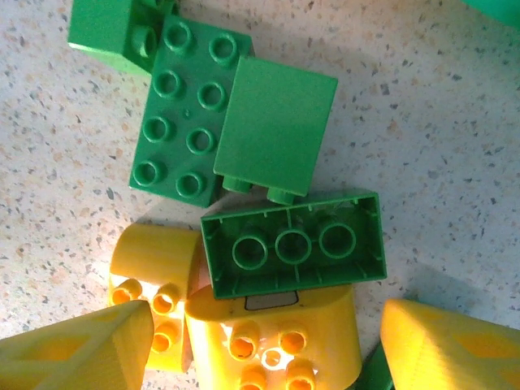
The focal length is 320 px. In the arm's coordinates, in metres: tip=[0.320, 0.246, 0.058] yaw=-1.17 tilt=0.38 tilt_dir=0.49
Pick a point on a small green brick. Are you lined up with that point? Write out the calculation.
Small green brick: pixel (277, 117)
Where the gripper would land: (267, 297)
Offset right in the image: about 0.004 m
Offset up in the image: about 0.060 m
Image right, in the arm's axes = (cos(yaw), sin(yaw)) = (cos(-1.17), sin(-1.17)) = (0.390, -0.921)
Image up, in the arm's axes = (-sin(yaw), cos(yaw)) = (0.921, 0.390)
Move = offset right * image right + offset up * image up = 0.004 * (0.390, -0.921) + 0.060 * (0.921, 0.390) = (0.057, 0.020) m
New position = tip + move = (0.320, 0.246) + (0.057, 0.020) = (0.377, 0.266) m
Length of the move = sqrt(0.057^2 + 0.020^2) = 0.060 m
Lined up (within 0.02 m)? 0.060 >= 0.02, so no
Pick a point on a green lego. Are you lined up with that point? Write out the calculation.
Green lego: pixel (322, 241)
Where the gripper would land: (267, 297)
Offset right in the image: about 0.019 m
Offset up in the image: about 0.017 m
Image right, in the arm's axes = (cos(yaw), sin(yaw)) = (cos(-1.17), sin(-1.17)) = (0.390, -0.921)
Image up, in the arm's axes = (-sin(yaw), cos(yaw)) = (0.921, 0.390)
Move = offset right * image right + offset up * image up = 0.019 * (0.390, -0.921) + 0.017 * (0.921, 0.390) = (0.023, -0.011) m
New position = tip + move = (0.320, 0.246) + (0.023, -0.011) = (0.343, 0.235) m
Length of the move = sqrt(0.023^2 + (-0.011)^2) = 0.025 m
Lined up (within 0.02 m)? 0.025 >= 0.02, so no
